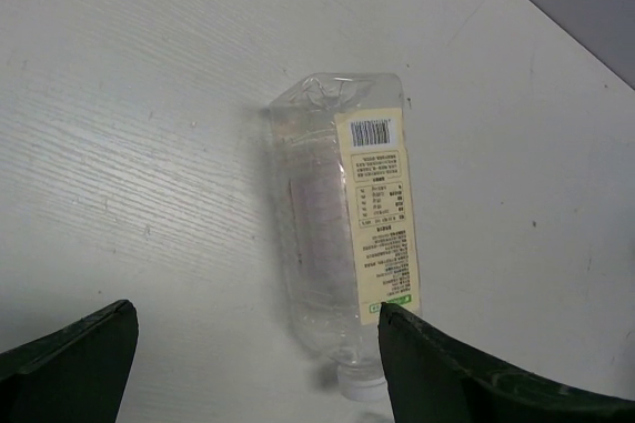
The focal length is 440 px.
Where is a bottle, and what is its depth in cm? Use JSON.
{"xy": [342, 180], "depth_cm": 27.4}
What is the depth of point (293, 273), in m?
0.349
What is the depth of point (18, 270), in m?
0.270
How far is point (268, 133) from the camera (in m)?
0.335
